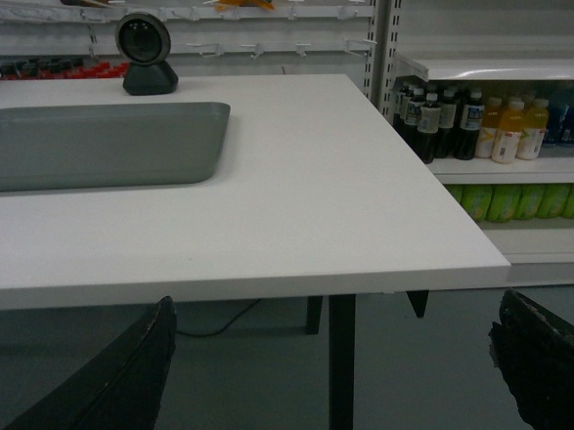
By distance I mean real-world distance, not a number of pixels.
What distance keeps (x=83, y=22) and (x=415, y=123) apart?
1.13 metres

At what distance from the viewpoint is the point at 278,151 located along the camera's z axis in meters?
0.49

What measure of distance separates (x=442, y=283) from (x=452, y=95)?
1.11 meters

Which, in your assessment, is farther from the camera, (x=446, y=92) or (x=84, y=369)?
(x=446, y=92)

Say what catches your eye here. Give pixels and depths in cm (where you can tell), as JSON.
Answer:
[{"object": "black table leg", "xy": [340, 365], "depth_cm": 61.7}, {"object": "tray", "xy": [86, 143]}]

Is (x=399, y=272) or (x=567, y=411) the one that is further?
(x=399, y=272)

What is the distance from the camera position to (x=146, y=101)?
72.0 centimetres

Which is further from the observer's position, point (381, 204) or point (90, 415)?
point (381, 204)

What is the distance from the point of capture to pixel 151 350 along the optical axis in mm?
82

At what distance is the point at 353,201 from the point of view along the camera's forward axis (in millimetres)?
376

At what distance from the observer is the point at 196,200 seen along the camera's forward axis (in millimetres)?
382

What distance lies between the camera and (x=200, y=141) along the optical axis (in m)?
0.52

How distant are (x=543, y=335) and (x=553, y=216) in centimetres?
168.6

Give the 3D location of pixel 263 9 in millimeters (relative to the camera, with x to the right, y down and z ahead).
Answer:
(-75, -665, 1260)

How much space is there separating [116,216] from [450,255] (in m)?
0.29

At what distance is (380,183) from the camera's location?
409 millimetres

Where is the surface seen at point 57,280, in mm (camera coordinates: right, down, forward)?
(-164, 47, 282)

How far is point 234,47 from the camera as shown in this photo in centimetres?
133.4
